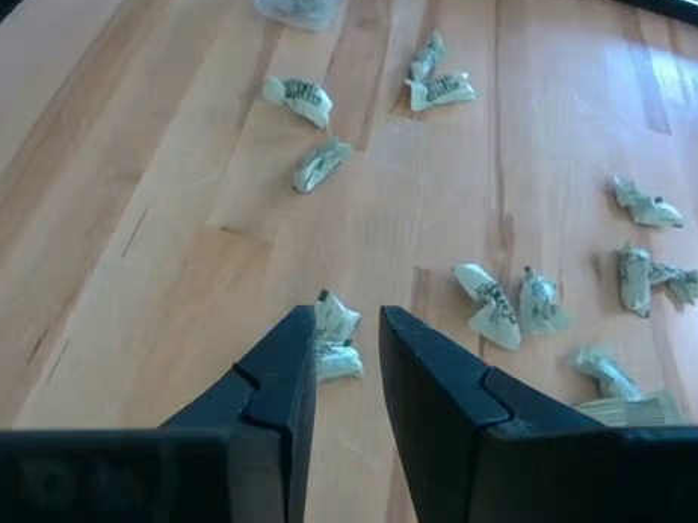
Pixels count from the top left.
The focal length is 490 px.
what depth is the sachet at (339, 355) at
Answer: That's 0.254 meters.
